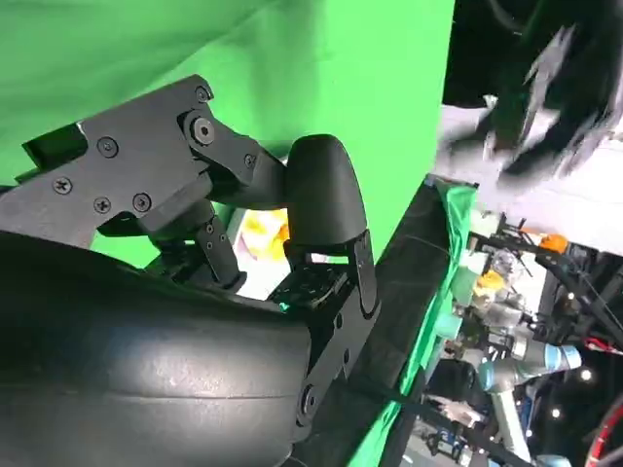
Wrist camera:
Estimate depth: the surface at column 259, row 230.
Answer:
approximately 36.0 centimeters
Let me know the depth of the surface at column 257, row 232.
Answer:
approximately 35.9 centimeters
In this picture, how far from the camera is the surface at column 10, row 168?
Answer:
approximately 18.9 centimeters
